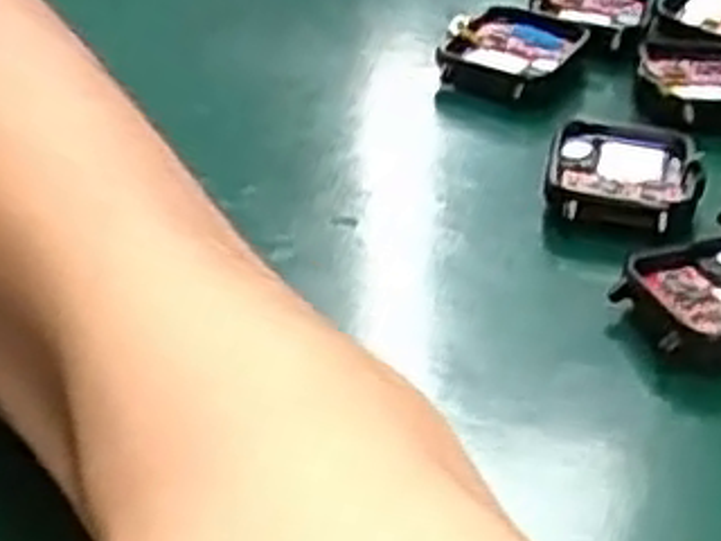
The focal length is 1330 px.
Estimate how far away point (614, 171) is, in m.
0.331
